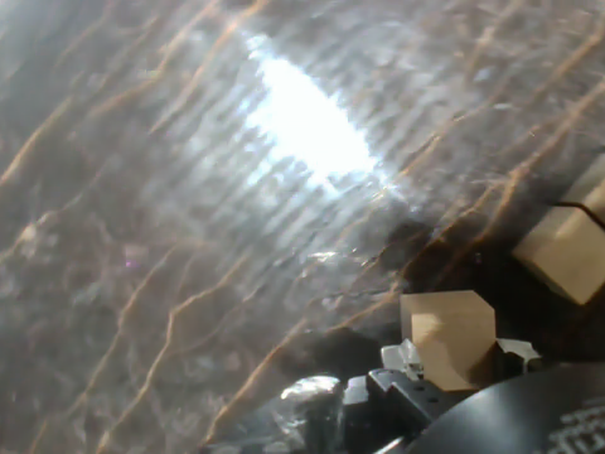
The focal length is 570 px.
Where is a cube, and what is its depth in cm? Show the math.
Pixel: (572, 256)
Edges: (538, 224), (604, 282)
Size in pixels = √((604 − 538)² + (282 − 224)²) = 88 px
Physical size ≈ 3.8 cm
Distance from the camera = focal length × physical size ÷ size in pixels = 570 × 3.8 ÷ 88 = 24.6 cm
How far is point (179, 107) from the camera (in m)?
0.262
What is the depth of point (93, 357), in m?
0.272
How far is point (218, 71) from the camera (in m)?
0.261
